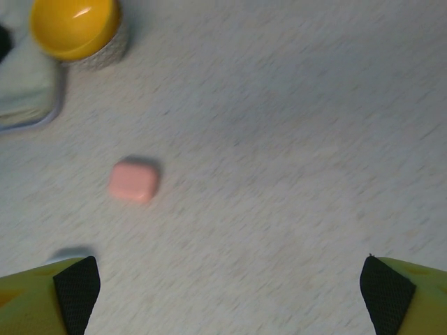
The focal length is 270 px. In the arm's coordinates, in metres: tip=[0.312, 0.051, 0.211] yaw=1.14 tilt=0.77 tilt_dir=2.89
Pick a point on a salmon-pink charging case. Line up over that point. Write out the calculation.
Salmon-pink charging case: pixel (133, 180)
Going straight down, the gripper lands at: (262, 259)
Offset right in the picture ≈ -0.140 m
Offset up in the picture ≈ 0.086 m
Picture right, in the arm's axes = (cos(yaw), sin(yaw)) = (cos(1.14), sin(1.14)) = (0.418, 0.909)
Picture up, in the arm's axes = (-sin(yaw), cos(yaw)) = (-0.909, 0.418)
Move = offset right × picture right + offset up × picture up = -0.140 × (0.418, 0.909) + 0.086 × (-0.909, 0.418) = (-0.137, -0.091) m
Target = tip + move = (0.312, 0.051) + (-0.137, -0.091) = (0.175, -0.040) m
Distance to move = √((-0.137)² + (-0.091)²) = 0.164 m
Lined up already (within 0.02 m)? 0.164 ≥ 0.02, so no
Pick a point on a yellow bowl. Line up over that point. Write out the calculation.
Yellow bowl: pixel (73, 27)
Going straight down, the gripper lands at: (262, 259)
Offset right in the picture ≈ -0.231 m
Offset up in the picture ≈ 0.295 m
Picture right, in the arm's axes = (cos(yaw), sin(yaw)) = (cos(1.14), sin(1.14)) = (0.418, 0.909)
Picture up, in the arm's axes = (-sin(yaw), cos(yaw)) = (-0.909, 0.418)
Move = offset right × picture right + offset up × picture up = -0.231 × (0.418, 0.909) + 0.295 × (-0.909, 0.418) = (-0.365, -0.087) m
Target = tip + move = (0.312, 0.051) + (-0.365, -0.087) = (-0.053, -0.036) m
Distance to move = √((-0.365)² + (-0.087)²) = 0.375 m
Lined up already (within 0.02 m)? 0.375 ≥ 0.02, so no
